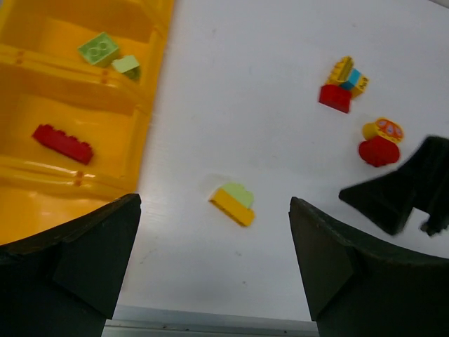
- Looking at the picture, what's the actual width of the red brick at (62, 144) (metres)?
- About 0.024 metres
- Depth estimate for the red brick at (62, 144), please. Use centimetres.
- About 33.7 centimetres
